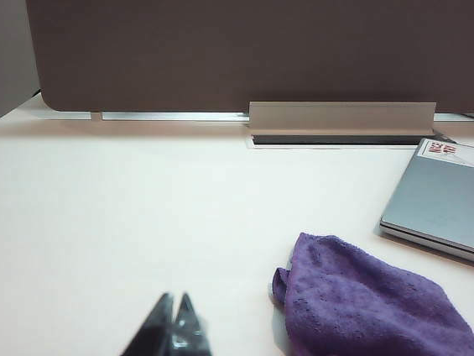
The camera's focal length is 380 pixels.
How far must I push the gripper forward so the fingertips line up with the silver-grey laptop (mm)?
approximately 300 mm
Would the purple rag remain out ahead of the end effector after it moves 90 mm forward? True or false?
true
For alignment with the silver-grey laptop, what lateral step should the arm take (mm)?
261 mm right
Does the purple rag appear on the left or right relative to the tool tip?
right
